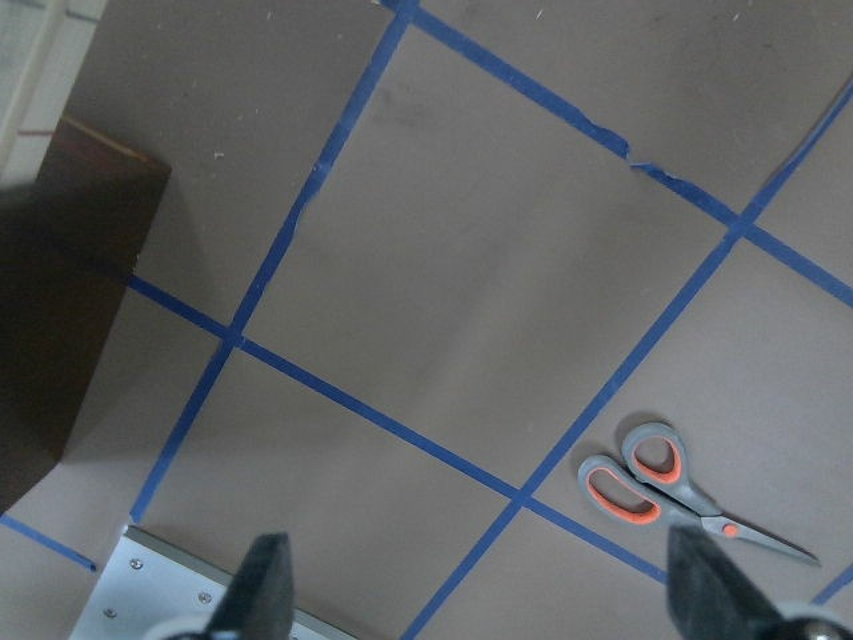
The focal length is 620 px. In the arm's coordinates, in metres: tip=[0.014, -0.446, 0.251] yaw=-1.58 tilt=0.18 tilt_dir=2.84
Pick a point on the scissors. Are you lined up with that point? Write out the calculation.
Scissors: pixel (673, 496)
Where the gripper would land: (470, 300)
Gap right in the image ≈ 0.143 m
Gap up in the image ≈ -0.147 m
Image right, in the arm's axes = (cos(yaw), sin(yaw)) = (cos(-1.58), sin(-1.58)) = (-0.009, -1.000)
Image up, in the arm's axes = (-sin(yaw), cos(yaw)) = (1.000, -0.009)
Move = gap right × image right + gap up × image up = 0.143 × (-0.009, -1.000) + (-0.147) × (1.000, -0.009) = (-0.148, -0.142) m
Target = tip + move = (0.014, -0.446) + (-0.148, -0.142) = (-0.134, -0.588) m
Length of the move = √((-0.148)² + (-0.142)²) = 0.205 m
Lined up (within 0.02 m)? 0.205 ≥ 0.02, so no
